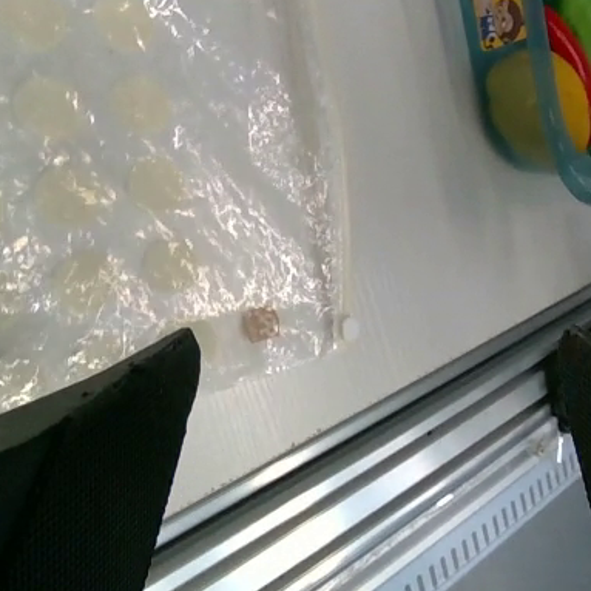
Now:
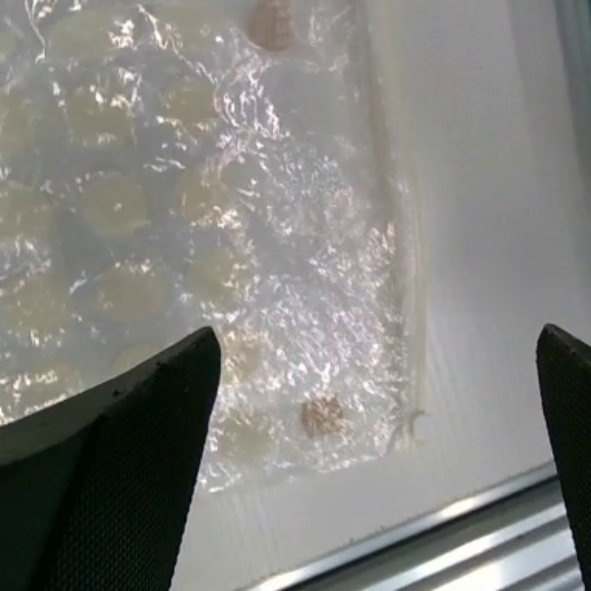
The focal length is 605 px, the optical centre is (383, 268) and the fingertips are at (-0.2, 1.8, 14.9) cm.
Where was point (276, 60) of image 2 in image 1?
out of view
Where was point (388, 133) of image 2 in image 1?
[308, 56]
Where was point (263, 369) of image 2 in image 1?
[204, 279]
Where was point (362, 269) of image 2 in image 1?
[288, 184]
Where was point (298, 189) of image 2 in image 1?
[227, 105]
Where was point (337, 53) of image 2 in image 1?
out of view
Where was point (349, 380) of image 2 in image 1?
[283, 288]
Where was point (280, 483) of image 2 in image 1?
[228, 388]
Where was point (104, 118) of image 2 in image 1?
[38, 17]
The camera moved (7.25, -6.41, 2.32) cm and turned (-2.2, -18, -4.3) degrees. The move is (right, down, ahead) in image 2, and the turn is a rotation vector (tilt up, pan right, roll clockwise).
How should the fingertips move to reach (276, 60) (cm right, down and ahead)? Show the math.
Same point in image 1: out of view, so can't triangulate
Depth by eye ≈ 30.2 cm
Right of the camera = (x − centre x) × depth ÷ focal length = (276 − 383) × 30.2 ÷ 605 = -5.3 cm
Down from the camera = (y − centre y) × depth ÷ focal length = (60 − 268) × 30.2 ÷ 605 = -10.4 cm
From the fingertips = (right, down, depth) − fingertips = (-5.3, -10.4, 30.2) − (-0.2, 1.8, 14.9) = (-5.1, -12.2, 15.3) cm
Would closing now pinch that exact spot? no
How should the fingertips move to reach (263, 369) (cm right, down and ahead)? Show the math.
Same point in image 1: (204, 279)
Lens distortion: small
Corrected for the turn = (204, 279) rotated by (2.2, 18, 4.3) degrees = (399, 250)
Disparity in x = 399 − 263 = 136 px
Pixels from centre = 399 − 383 = 16 px
Depth = (focal length × move right − pixels from centre × move ahead) ÷ disparity = (605 × 7.25 − 16 × 2.32) ÷ 136 = (4386.25 − 37.12) ÷ 136 = 4349.13 ÷ 136 = 32.0 cm
Right of the camera = (x − centre x) × depth ÷ focal length = (263 − 383) × 32.0 ÷ 605 = -6.3 cm
Down from the camera = (y − centre y) × depth ÷ focal length = (369 − 268) × 32.0 ÷ 605 = 5.3 cm
From the fingertips = (right, down, depth) − fingertips = (-6.3, 5.3, 32.0) − (-0.2, 1.8, 14.9) = (-6.1, 3.5, 17.1) cm
Would closing now pinch that exact spot? no
